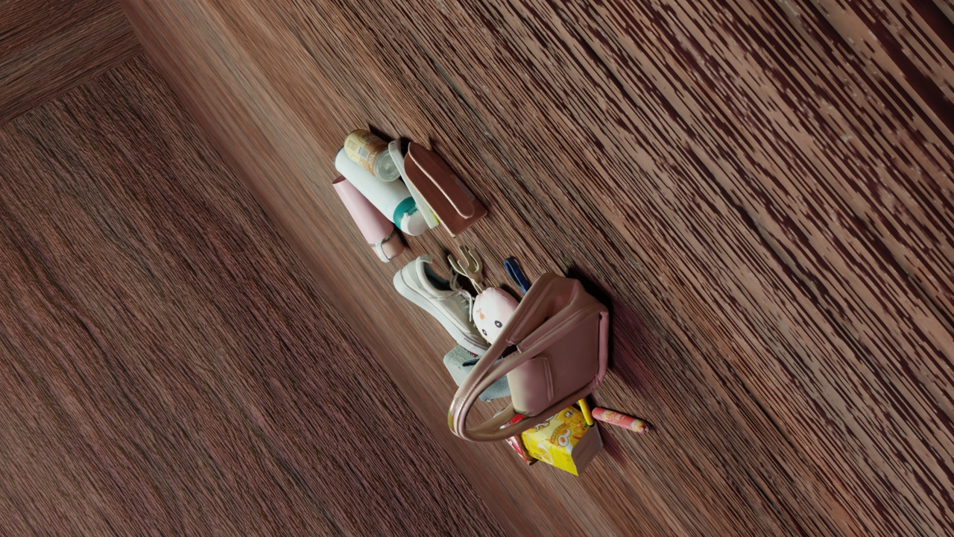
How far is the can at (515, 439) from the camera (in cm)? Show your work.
Edge pixels: (504, 408), (533, 463)
True size across the line of sight ≈ 14.2 cm
Apparent size = √((533 − 504)² + (463 − 408)²) = 62 px
Focal length ≈ 680 px
Depth = focal length × true size / apparent size = 680 × 14.2 / 62 = 155.7 cm
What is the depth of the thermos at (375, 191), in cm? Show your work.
Edge pixels: (340, 148), (427, 230)
True size across the line of sight ≈ 21.1 cm
Apparent size = √((427 − 340)² + (230 − 148)²) = 120 px
Depth = focal length × true size / apparent size = 680 × 21.1 / 120 = 119.6 cm
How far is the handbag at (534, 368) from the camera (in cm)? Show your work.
Edge pixels: (579, 280), (464, 439)
True size across the line of sight ≈ 25.0 cm
Apparent size = √((579 − 464)² + (439 − 280)²) = 196 px
Depth = focal length × true size / apparent size = 680 × 25.0 / 196 = 86.7 cm
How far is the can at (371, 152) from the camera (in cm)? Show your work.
Edge pixels: (346, 137), (400, 175)
True size across the line of sight ≈ 11.0 cm
Apparent size = √((400 − 346)² + (175 − 137)²) = 66 px
Depth = focal length × true size / apparent size = 680 × 11.0 / 66 = 113.3 cm
